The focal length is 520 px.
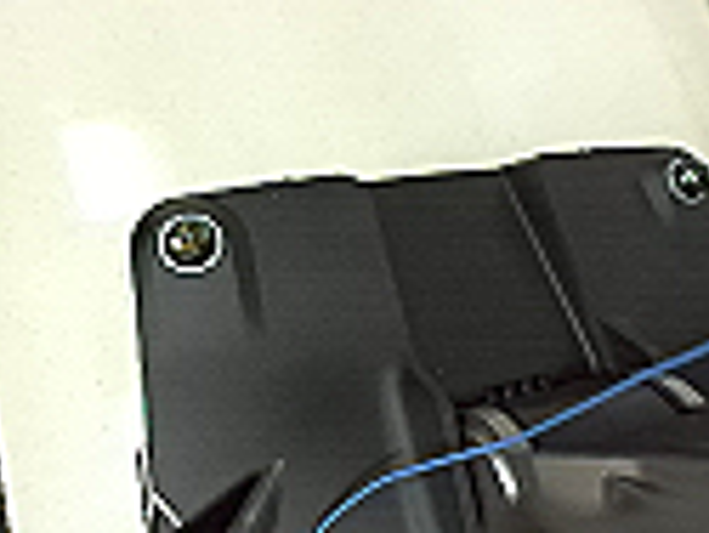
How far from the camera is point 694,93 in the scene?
101.4 cm

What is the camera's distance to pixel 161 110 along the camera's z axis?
78.3 cm

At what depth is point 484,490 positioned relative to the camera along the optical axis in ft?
1.173

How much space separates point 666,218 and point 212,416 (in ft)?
1.677

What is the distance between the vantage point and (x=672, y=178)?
0.577m

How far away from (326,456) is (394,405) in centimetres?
6.5

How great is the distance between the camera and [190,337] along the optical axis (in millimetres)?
419

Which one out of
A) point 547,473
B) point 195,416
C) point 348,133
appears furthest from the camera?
point 348,133

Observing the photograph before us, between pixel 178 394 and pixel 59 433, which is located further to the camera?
pixel 59 433

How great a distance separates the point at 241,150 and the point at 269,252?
396mm

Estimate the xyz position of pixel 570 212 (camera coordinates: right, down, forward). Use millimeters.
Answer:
(224, -56, 533)

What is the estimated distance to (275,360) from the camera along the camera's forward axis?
421mm

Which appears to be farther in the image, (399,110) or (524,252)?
(399,110)

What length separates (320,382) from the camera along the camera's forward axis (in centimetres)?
41.5

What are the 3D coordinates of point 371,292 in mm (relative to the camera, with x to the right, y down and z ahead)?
(14, 22, 440)

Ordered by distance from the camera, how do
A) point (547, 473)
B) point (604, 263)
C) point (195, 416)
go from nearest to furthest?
point (547, 473), point (195, 416), point (604, 263)

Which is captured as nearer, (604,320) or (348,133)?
(604,320)

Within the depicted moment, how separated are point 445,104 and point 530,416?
65.6 cm

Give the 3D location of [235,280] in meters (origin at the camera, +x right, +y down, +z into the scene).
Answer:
(-0.101, 0.012, 0.437)

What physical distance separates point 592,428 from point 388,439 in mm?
147

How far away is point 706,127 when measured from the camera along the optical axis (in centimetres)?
101.3

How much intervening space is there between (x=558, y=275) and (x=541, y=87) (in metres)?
0.562

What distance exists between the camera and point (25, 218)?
2.294ft
